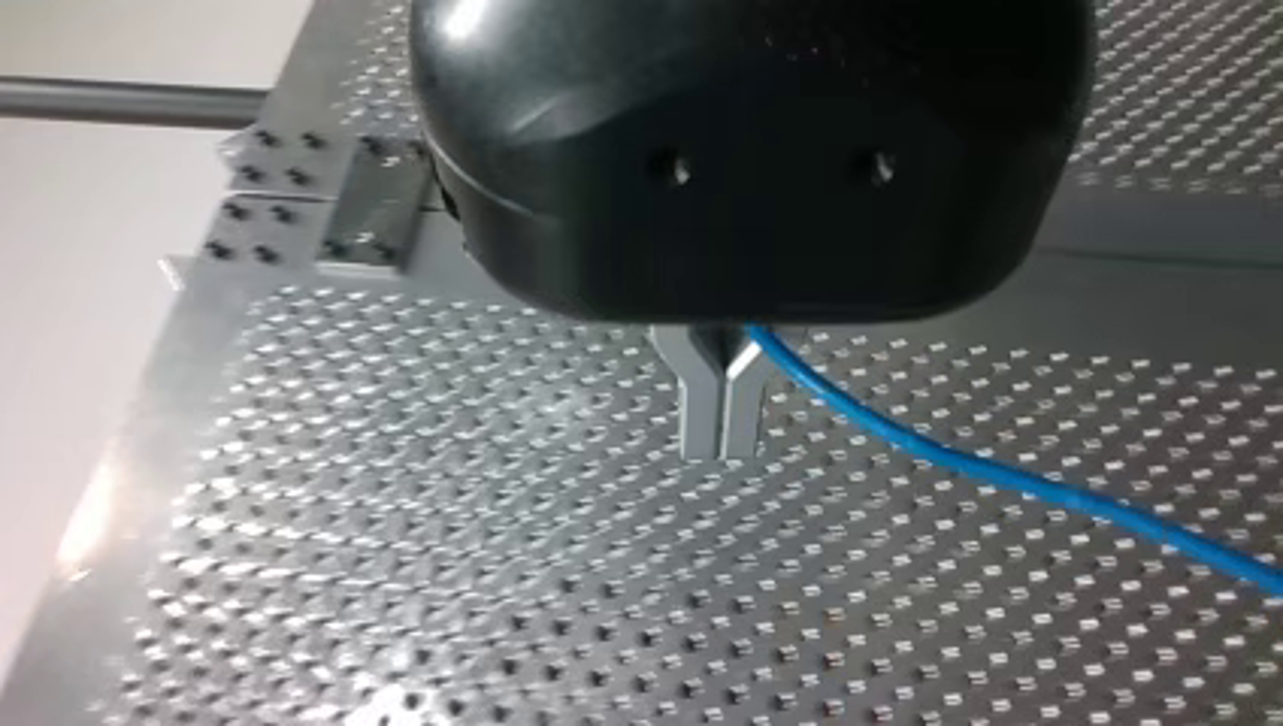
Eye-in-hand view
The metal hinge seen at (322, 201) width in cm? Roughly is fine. 12
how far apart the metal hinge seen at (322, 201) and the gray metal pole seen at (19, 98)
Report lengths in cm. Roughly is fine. 30
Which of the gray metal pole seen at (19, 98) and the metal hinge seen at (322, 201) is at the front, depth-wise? metal hinge
